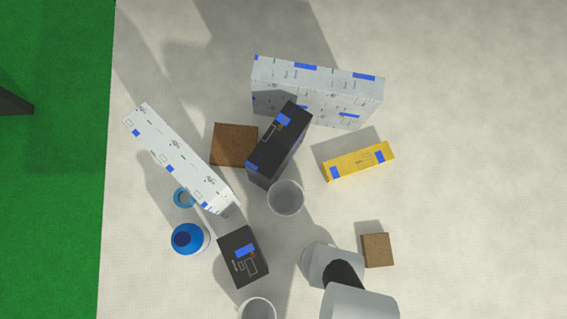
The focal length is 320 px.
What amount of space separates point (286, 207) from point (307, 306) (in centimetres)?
23.1

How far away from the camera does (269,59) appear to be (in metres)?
0.67

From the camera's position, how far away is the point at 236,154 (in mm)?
784

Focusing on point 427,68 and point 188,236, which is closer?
point 188,236

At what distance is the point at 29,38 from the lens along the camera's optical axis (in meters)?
1.68

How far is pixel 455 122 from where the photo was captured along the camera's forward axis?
872 millimetres

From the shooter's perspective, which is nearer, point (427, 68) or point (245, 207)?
point (245, 207)

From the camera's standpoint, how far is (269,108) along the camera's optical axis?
31.09 inches

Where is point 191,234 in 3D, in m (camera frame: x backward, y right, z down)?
(-0.644, -0.185, 0.150)

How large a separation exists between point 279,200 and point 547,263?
684 millimetres

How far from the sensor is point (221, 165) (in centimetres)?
79.4

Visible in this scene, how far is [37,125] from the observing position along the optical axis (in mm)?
1576

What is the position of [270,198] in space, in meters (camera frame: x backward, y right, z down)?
(-0.730, -0.030, 0.088)

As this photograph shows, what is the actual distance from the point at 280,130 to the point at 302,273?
1.086 ft

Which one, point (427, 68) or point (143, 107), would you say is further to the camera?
point (427, 68)

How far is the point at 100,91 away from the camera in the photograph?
1.64 meters

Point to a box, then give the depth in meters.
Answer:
[357,161], 0.791 meters

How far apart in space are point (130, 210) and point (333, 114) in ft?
1.76

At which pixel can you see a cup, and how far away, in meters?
(285,197), 0.793 meters
